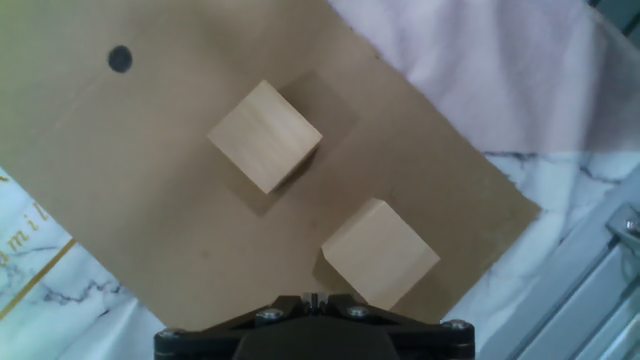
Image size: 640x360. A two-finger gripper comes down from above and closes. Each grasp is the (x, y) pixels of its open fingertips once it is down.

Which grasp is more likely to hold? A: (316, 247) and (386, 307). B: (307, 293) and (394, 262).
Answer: A

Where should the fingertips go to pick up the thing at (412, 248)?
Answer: [[338, 289], [412, 215]]

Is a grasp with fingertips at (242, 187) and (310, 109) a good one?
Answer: Yes

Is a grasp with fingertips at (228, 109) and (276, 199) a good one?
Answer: Yes

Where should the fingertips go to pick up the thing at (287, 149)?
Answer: [[230, 103], [306, 179]]

